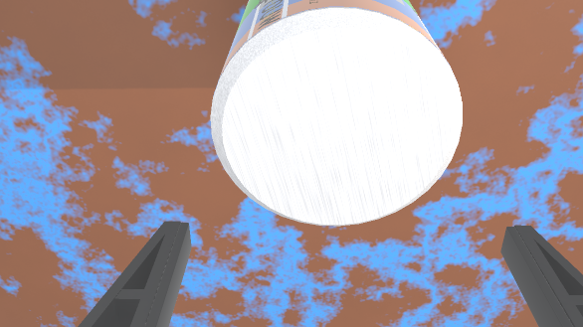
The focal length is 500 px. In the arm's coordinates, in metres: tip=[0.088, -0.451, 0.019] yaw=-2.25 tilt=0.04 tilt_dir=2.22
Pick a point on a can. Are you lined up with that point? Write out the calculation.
Can: at (333, 91)
Where the gripper would land: (336, 133)
Offset right in the picture ~ -0.002 m
Offset up in the picture ~ 0.014 m
Picture right, in the arm's axes = (cos(yaw), sin(yaw)) = (cos(-2.25), sin(-2.25)) = (-0.628, -0.778)
Picture up, in the arm's axes = (-sin(yaw), cos(yaw)) = (0.778, -0.628)
Move = offset right * picture right + offset up * picture up = -0.002 * (-0.628, -0.778) + 0.014 * (0.778, -0.628) = (0.012, -0.007) m
New position = tip + move = (0.088, -0.451) + (0.012, -0.007) = (0.100, -0.458) m
Distance to move = sqrt(0.012**2 + (-0.007)**2) = 0.014 m
Lined up (within 0.02 m)? 0.014 < 0.02, so yes
